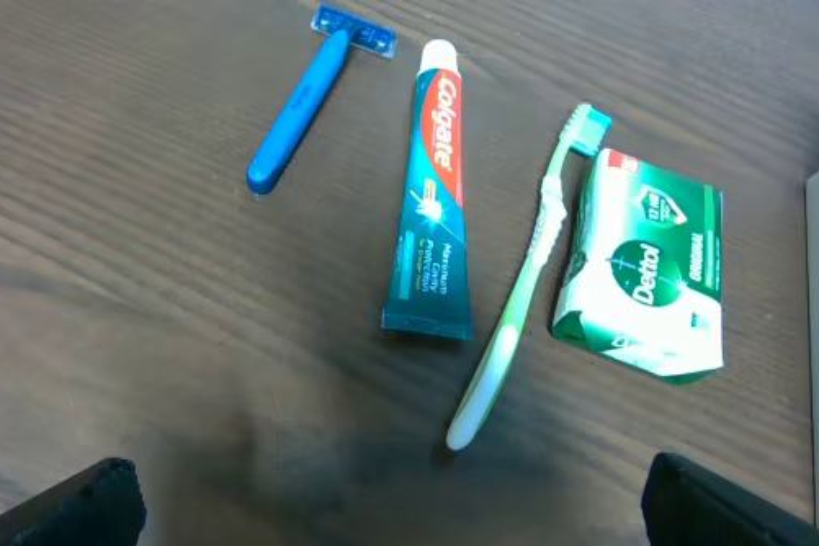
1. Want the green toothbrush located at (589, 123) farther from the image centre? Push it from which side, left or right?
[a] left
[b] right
[a]
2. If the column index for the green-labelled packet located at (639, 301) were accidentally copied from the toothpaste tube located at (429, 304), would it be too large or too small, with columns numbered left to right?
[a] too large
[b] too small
[b]
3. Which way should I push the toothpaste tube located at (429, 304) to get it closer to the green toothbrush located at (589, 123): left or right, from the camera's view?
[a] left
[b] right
[b]
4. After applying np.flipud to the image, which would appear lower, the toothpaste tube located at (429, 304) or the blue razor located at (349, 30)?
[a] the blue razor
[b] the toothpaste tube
[a]
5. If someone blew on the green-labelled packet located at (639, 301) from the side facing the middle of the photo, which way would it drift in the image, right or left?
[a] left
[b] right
[b]
